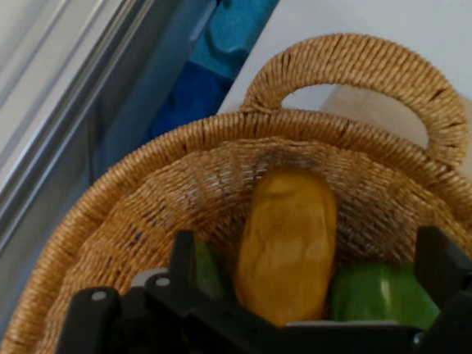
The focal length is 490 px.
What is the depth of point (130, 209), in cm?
29.0
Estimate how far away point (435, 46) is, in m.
0.375
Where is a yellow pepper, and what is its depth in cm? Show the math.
Pixel: (287, 251)
Edges: (242, 240), (333, 254)
Size in pixels = √((333 - 242)² + (254 - 240)²) = 92 px
Actual size ≈ 4.8 cm
Depth = focal length × actual size / size in pixels = 490 × 4.8 / 92 = 25.6 cm
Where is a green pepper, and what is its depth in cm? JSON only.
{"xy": [370, 290], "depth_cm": 25.5}
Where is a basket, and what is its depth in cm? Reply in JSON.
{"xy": [190, 179], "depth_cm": 29.7}
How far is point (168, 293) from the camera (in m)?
0.122
